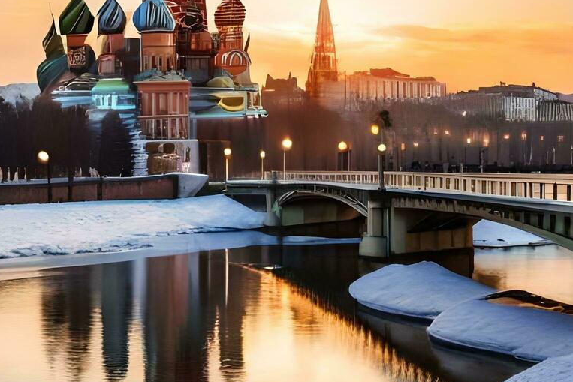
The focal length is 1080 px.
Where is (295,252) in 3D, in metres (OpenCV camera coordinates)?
(0.58, 3.98, 70.17)

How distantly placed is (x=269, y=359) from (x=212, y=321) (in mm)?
7739

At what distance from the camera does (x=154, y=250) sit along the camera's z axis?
70.7m

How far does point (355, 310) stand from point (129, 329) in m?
10.0

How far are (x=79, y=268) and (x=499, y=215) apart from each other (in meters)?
24.8

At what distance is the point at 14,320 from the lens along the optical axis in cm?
4149

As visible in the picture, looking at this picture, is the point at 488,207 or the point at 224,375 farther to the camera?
the point at 488,207

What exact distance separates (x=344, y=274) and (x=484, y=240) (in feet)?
59.2

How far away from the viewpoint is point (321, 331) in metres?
40.0

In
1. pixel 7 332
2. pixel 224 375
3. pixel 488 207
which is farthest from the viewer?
pixel 488 207

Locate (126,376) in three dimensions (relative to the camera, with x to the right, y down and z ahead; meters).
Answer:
(-4.70, 5.45, 32.03)

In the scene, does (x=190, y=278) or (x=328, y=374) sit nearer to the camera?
(x=328, y=374)

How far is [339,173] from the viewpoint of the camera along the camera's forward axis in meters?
78.8

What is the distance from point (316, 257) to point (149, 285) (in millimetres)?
16455

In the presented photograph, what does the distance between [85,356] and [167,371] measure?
3.63m

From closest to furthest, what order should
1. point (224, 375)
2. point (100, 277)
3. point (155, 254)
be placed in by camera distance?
point (224, 375) < point (100, 277) < point (155, 254)

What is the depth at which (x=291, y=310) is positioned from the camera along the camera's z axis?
149ft

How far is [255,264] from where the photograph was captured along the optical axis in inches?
2501

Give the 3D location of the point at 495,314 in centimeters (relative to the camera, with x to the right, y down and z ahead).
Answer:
(703, 415, 3657)

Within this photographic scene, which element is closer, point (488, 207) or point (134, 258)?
point (488, 207)

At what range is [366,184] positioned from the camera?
220 feet

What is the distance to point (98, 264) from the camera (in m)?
61.6

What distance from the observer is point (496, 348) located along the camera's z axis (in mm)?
34055
